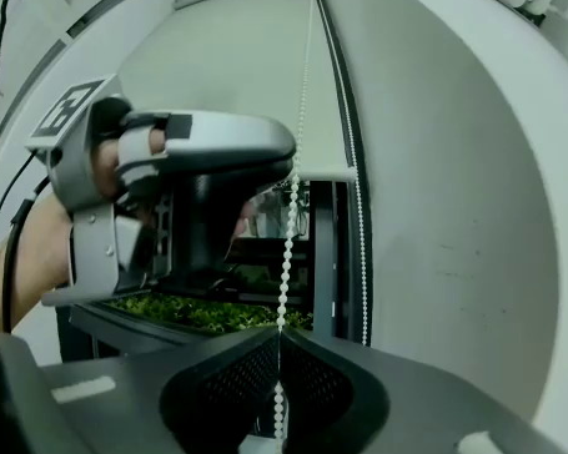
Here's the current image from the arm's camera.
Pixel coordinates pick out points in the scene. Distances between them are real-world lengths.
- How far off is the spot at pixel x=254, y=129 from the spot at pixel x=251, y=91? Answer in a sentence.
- In the real scene, the spot at pixel x=251, y=91 and the spot at pixel x=254, y=129 are separated by 26cm, point to point.
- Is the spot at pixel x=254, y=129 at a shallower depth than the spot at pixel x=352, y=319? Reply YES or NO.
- YES.
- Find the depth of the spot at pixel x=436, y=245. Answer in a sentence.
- The spot at pixel x=436, y=245 has a depth from the camera of 12cm.
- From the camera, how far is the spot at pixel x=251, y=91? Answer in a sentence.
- In camera coordinates, the spot at pixel x=251, y=91 has a depth of 29cm.
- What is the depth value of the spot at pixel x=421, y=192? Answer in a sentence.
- The distance from the camera to the spot at pixel x=421, y=192 is 14cm.
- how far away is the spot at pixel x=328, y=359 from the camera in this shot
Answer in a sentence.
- Judging by eye, the spot at pixel x=328, y=359 is 7cm from the camera.
